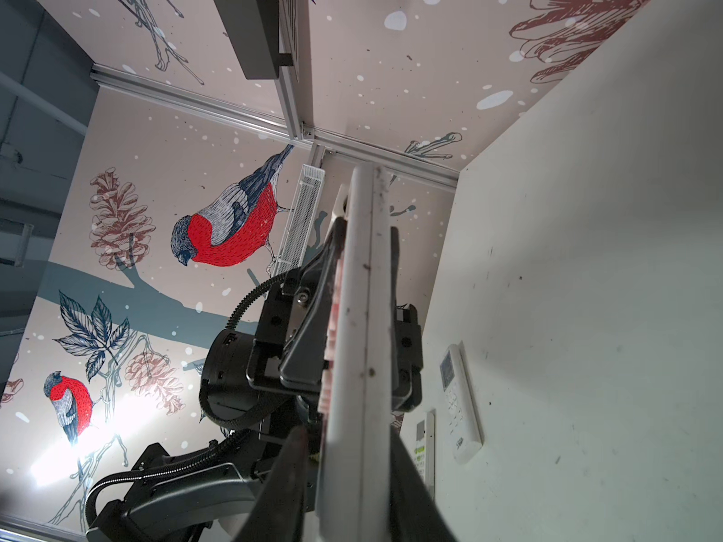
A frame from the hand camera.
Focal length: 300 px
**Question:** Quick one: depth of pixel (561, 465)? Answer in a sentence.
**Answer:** The depth is 28 cm.

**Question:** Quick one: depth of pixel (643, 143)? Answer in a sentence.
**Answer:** The depth is 28 cm.

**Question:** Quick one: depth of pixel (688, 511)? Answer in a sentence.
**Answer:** The depth is 19 cm.

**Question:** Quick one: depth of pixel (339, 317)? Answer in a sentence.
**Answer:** The depth is 9 cm.

